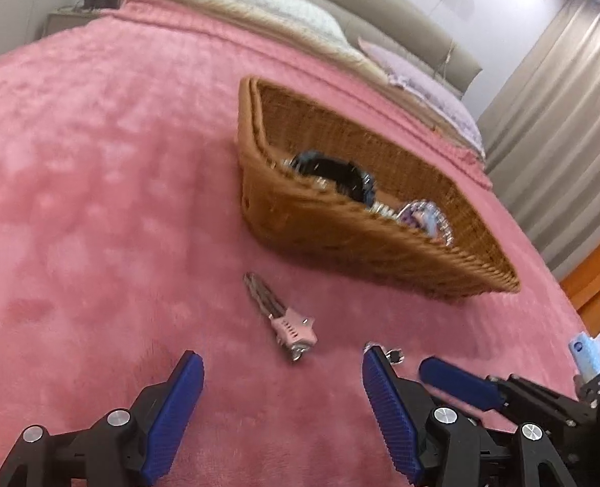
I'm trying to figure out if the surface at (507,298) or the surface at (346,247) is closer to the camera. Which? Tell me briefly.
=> The surface at (346,247), I think.
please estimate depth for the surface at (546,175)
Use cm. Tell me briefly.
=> Roughly 152.0 cm from the viewpoint.
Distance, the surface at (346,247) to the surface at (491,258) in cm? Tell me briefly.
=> Around 20.3 cm, point to point.
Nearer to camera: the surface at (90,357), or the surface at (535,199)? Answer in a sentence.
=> The nearer one is the surface at (90,357).
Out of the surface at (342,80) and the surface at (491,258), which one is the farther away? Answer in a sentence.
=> That's the surface at (342,80).
